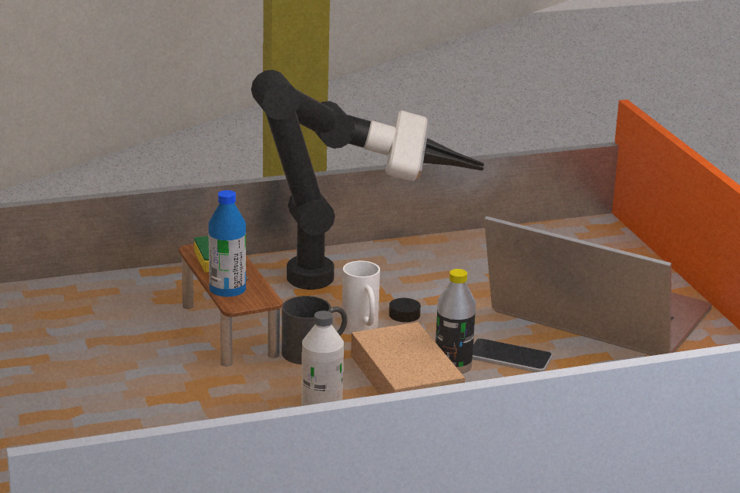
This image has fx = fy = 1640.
0.4 ft of clearance, enough for the bottle @ (227, 248)?
yes
Okay, and how long is the bottle @ (227, 248)?
0.6 ft
Next: overall length of the mug @ (361, 295).
0.4 ft
